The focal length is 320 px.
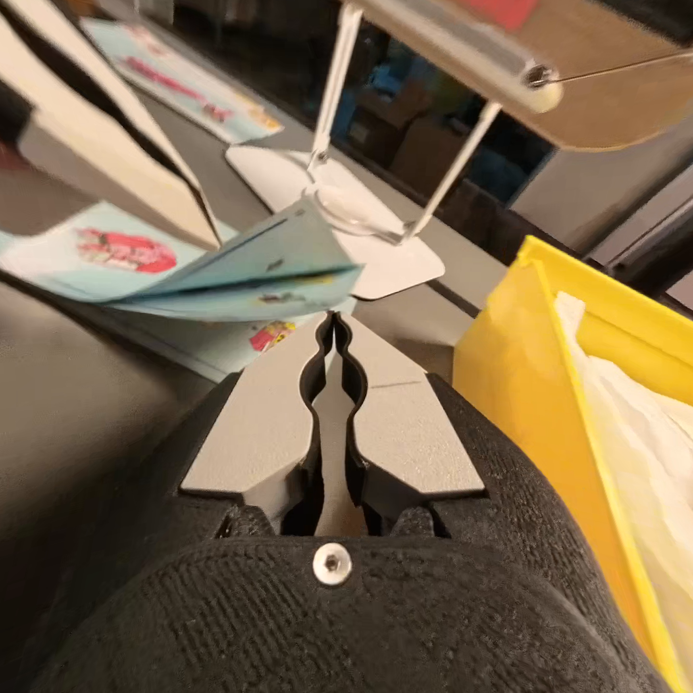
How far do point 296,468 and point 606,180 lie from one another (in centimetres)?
413.0

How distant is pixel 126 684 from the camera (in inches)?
1.53

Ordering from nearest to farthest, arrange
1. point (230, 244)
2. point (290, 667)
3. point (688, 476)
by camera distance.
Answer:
point (290, 667)
point (230, 244)
point (688, 476)

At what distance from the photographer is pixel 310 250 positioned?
0.472ft

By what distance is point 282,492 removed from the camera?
2.72 inches

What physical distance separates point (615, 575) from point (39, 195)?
0.201 meters

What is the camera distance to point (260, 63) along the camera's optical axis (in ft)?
9.580

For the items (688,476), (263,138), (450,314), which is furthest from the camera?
(263,138)

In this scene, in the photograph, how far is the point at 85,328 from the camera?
0.508 ft

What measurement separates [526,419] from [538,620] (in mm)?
110

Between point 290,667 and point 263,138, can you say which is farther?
point 263,138

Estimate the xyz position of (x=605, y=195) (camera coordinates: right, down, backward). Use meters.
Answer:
(2.446, -1.432, -3.097)

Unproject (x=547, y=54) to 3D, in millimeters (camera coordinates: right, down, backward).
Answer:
(123, -180, -199)

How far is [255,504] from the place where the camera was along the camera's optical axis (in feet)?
0.211

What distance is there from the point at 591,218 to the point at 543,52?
395.6cm

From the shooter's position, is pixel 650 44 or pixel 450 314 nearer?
pixel 650 44

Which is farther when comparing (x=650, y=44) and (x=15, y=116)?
(x=650, y=44)

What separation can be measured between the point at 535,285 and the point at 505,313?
27 millimetres

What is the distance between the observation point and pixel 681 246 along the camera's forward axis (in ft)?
6.637

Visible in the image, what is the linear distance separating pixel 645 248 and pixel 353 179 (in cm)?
423.6

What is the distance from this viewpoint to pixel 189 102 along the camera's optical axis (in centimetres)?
34.0

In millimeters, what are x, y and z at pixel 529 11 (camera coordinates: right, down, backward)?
(112, -206, -197)

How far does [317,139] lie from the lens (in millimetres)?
336
